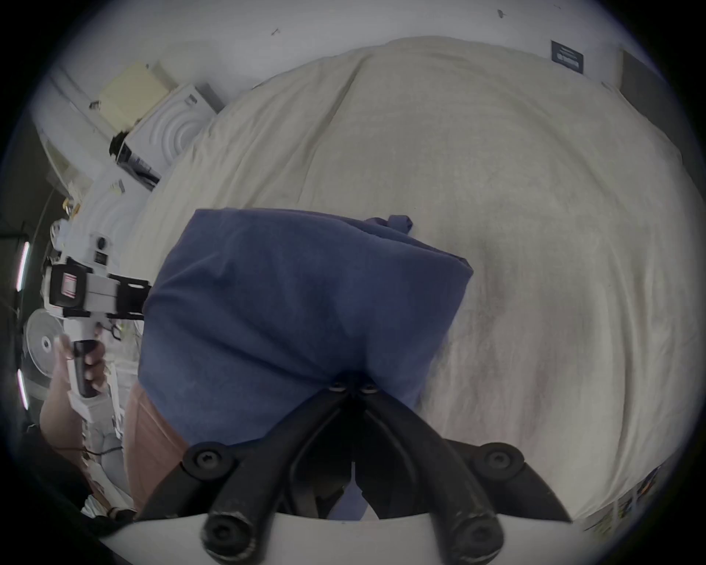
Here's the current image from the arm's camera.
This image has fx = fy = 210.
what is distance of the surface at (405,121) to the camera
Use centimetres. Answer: ~16.5cm
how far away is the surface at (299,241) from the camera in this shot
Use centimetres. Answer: ~12.6cm
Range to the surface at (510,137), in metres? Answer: ~0.122m
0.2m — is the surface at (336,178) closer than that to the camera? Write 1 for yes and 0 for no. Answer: 1
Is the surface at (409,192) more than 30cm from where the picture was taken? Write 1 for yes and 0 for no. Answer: 0
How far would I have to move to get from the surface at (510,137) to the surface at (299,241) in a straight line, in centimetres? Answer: ~20.4cm
